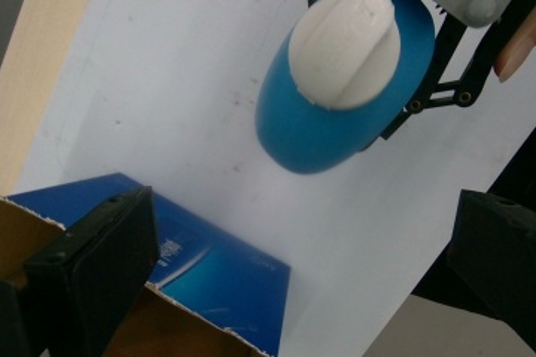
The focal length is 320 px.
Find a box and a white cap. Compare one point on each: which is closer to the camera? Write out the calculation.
Box: at (207, 311), depth: about 25.2 cm
White cap: at (344, 42), depth: about 9.0 cm
Depths: 9.0 < 25.2
Closer to the camera: white cap
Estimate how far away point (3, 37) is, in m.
1.200
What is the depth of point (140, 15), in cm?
37.0
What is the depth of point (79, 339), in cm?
6.2
